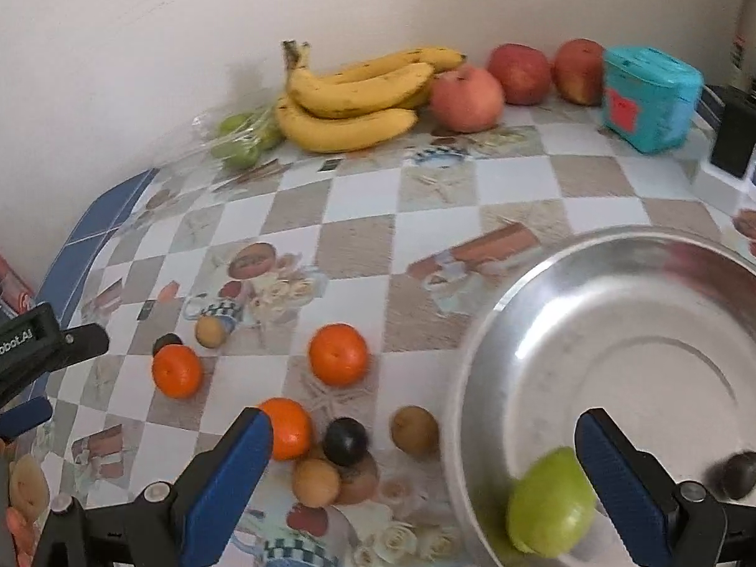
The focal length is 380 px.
From the image, the width of the small dark fruit at 345,440 is estimated at 2.4 cm.
Of the teal box and the small dark fruit at 345,440, the lower depth value goes to the small dark fruit.
The z-distance from the camera to the steel plate is 20.3 cm.
The teal box at 649,89 lies at a distance from the small dark fruit at 345,440 of about 34.7 cm.
